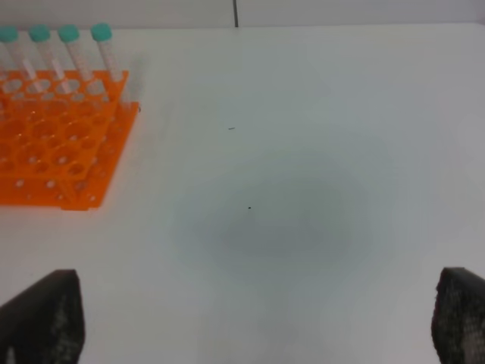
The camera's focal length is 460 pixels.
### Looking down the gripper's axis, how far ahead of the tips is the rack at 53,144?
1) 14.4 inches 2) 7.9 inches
1) 14.4 inches

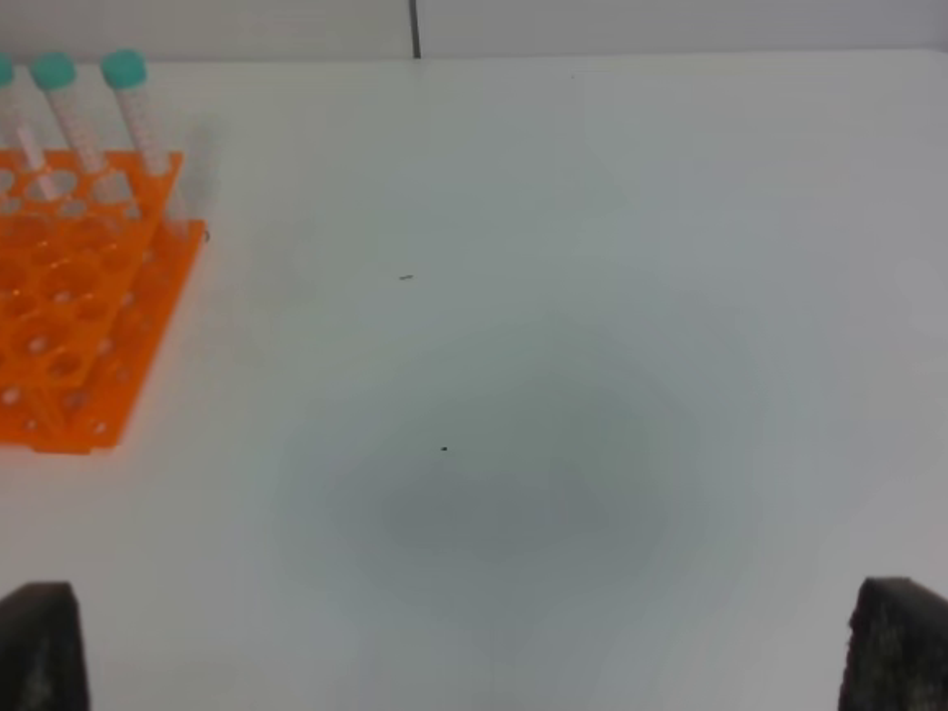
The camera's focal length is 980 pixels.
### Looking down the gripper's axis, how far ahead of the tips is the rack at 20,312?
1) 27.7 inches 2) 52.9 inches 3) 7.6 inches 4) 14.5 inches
4) 14.5 inches

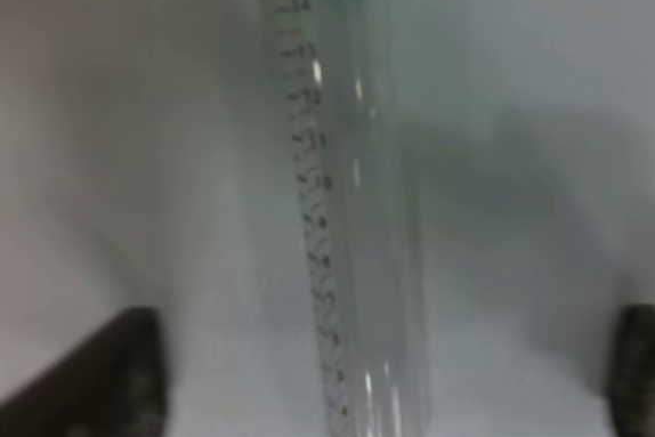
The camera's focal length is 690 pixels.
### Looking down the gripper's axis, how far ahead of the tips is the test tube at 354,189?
0.6 inches.

